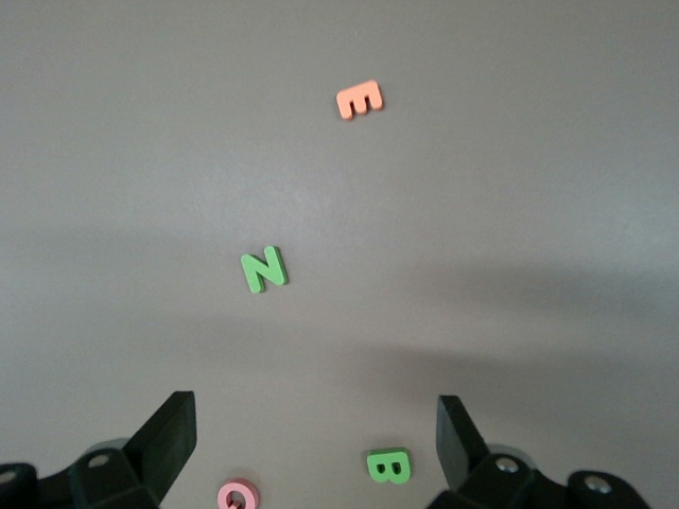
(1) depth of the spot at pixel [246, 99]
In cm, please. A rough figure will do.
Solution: Approx. 32 centimeters
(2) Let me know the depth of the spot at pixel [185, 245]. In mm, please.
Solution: Approx. 338 millimeters
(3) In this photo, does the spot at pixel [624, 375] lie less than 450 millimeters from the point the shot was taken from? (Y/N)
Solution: Y
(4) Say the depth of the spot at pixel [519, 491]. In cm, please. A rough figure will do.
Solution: Approx. 9 centimeters
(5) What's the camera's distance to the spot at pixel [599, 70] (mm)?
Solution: Approx. 283 millimeters
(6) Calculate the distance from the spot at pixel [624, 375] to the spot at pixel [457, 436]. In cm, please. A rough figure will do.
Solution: Approx. 24 centimeters
